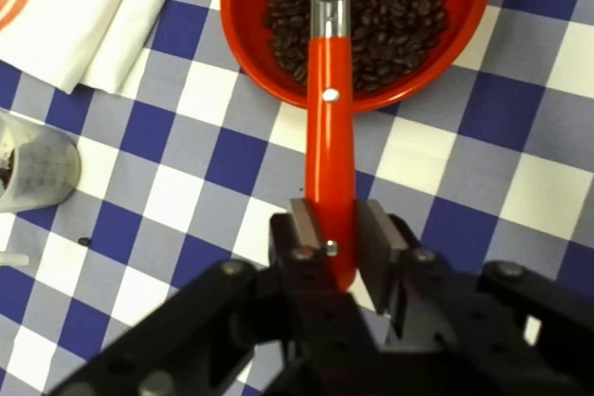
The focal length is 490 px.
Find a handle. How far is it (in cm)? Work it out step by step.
Position in the image: (329, 177)
Opposite edges: (330, 37), (330, 240)
Size in pixels = 240 - 37 = 203 px
Actual size ~ 7.3 cm
Depth = focal length * actual size / size in pixels = 490 * 7.3 / 203 = 17.6 cm
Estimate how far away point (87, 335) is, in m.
0.411
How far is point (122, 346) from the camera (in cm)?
9.2
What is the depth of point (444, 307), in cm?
10.2
